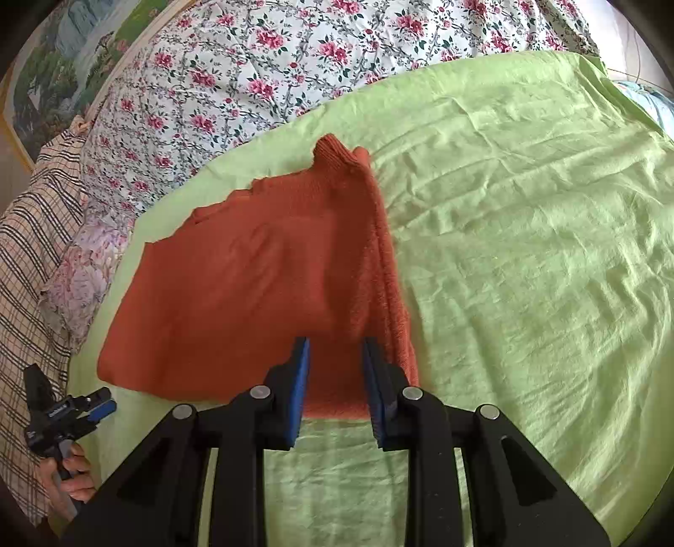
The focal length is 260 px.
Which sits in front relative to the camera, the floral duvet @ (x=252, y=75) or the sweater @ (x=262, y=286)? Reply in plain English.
The sweater is closer to the camera.

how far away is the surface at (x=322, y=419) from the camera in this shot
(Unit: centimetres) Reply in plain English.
The depth is 13.4 cm.

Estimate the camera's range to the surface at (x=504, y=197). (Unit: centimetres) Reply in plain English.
The surface at (x=504, y=197) sits about 16.3 cm away.

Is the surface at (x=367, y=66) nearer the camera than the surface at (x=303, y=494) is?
no

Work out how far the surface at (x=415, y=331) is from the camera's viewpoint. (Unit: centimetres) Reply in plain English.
14.2 cm, roughly.

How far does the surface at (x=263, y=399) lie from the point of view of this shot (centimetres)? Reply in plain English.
Roughly 7.5 cm from the viewpoint.

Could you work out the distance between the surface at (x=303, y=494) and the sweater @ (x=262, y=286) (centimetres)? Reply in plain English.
It's about 17.0 cm.

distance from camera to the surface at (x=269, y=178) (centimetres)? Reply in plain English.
Its depth is about 33.3 cm.

